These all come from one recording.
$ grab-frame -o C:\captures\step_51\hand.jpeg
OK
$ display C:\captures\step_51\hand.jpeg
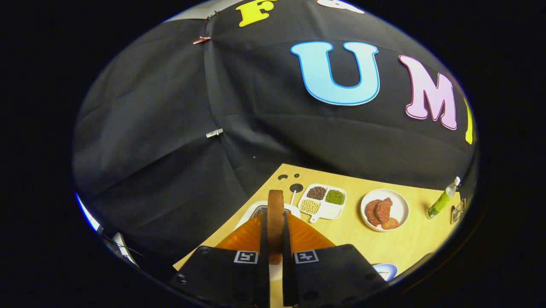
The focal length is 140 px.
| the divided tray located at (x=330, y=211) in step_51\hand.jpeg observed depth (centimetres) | 40.0 |
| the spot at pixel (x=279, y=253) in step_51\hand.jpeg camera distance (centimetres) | 9.4 |
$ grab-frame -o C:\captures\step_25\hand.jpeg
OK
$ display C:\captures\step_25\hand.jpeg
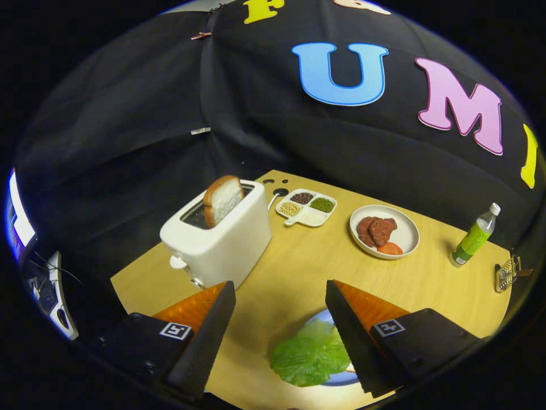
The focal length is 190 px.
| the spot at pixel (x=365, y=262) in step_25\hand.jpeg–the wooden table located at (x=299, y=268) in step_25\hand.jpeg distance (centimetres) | 14.8 |
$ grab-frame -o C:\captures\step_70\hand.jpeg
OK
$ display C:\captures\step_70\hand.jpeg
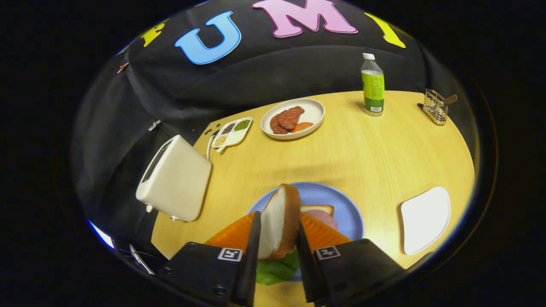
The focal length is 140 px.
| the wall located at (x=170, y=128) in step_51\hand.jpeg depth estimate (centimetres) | 48.9 |
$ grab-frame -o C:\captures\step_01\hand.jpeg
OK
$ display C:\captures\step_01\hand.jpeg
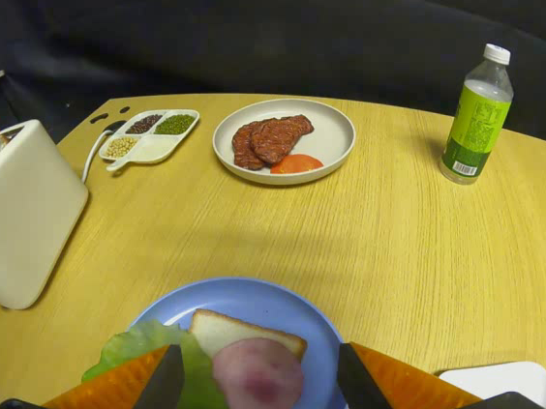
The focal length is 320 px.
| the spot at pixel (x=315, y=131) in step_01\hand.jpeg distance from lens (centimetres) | 47.1 |
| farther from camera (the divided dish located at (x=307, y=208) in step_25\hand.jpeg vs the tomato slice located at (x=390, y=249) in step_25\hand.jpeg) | divided dish |
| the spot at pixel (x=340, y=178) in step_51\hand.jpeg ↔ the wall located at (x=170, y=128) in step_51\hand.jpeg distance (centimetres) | 80.7 |
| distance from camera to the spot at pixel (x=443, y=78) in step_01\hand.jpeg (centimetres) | 49.8 |
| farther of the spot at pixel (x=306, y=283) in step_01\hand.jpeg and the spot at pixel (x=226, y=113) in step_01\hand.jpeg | spot at pixel (x=226, y=113) in step_01\hand.jpeg |
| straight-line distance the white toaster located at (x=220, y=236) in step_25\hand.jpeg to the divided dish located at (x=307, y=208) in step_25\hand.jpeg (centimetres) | 32.1 |
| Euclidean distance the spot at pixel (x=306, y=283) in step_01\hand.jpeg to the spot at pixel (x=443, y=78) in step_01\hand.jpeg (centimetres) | 51.2 |
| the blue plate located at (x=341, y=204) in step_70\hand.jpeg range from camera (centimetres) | 19.8 |
